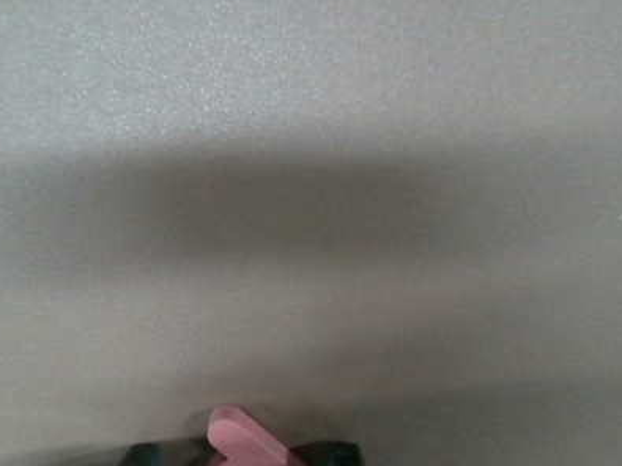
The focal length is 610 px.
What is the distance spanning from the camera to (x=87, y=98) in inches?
5.38

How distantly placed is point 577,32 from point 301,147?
0.070 metres

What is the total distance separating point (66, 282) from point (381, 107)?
8.5cm

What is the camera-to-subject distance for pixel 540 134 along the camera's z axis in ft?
0.486

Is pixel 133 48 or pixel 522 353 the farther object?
pixel 522 353

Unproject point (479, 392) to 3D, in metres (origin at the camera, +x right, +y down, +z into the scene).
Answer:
(0.043, 0.041, 0.157)

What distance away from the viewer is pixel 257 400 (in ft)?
0.496

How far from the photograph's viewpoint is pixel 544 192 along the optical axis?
150 millimetres

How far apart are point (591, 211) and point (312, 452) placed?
0.301 ft

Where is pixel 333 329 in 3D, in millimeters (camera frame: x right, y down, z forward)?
(5, 24, 150)

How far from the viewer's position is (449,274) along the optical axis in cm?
15.1

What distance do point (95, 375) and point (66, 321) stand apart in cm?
1.5

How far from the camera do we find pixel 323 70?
141mm

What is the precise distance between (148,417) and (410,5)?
0.117 metres

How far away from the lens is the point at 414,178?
147 mm

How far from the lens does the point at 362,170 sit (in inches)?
5.72

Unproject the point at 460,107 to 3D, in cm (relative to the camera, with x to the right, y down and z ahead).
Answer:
(3.5, -2.9, 14.5)

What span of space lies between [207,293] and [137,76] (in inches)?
2.08

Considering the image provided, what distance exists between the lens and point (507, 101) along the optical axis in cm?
14.6
